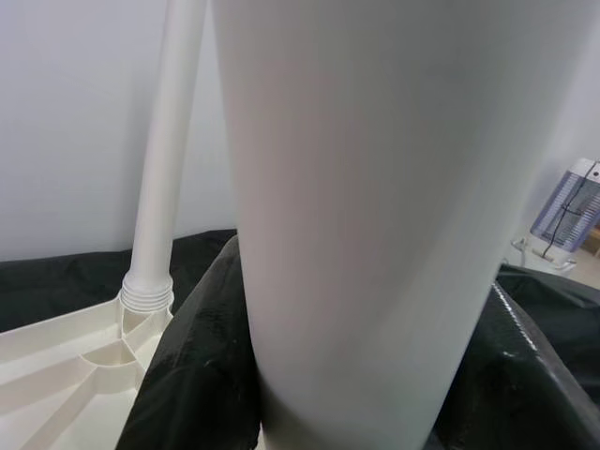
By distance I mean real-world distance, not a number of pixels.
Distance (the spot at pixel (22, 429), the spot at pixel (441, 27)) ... 13.6in
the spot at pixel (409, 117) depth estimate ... 1.8in
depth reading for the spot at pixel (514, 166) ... 2.0in
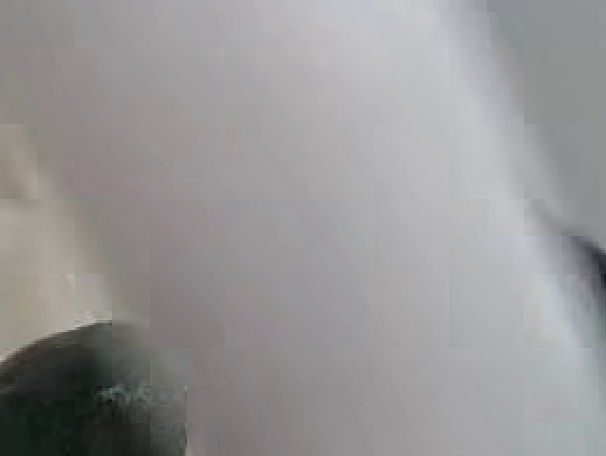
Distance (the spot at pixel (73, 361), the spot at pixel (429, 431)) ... 1.2in
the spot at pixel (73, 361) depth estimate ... 3.2in
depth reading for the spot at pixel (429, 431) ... 3.1in
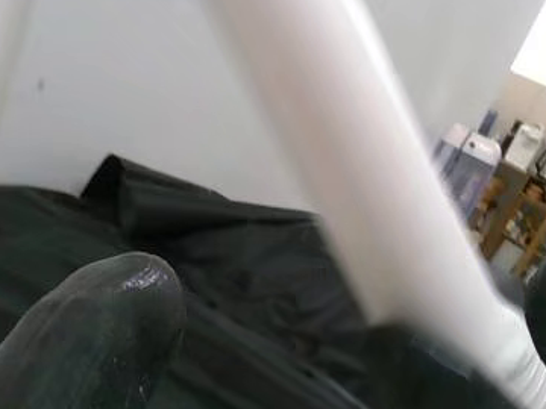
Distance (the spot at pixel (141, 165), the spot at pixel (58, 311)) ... 25.6in
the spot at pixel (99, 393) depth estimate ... 2.7in
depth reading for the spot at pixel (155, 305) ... 3.4in
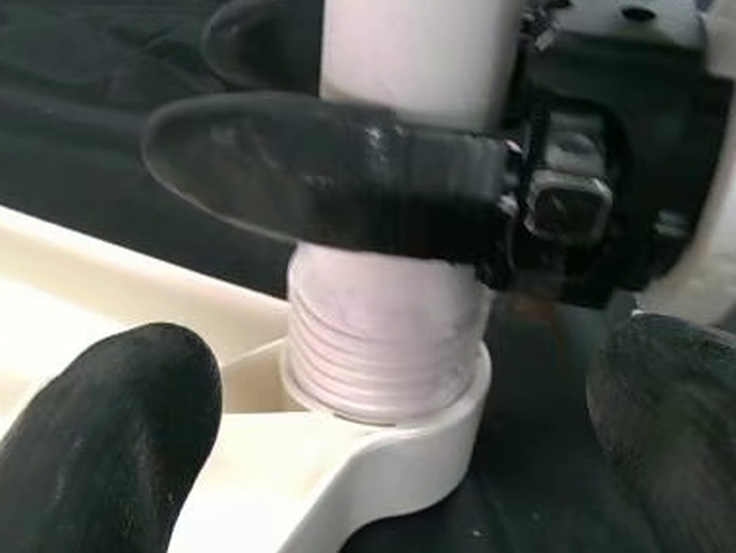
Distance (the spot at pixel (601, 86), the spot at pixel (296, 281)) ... 3.1in
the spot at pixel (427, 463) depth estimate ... 7.6in
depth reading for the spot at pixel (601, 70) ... 5.3in
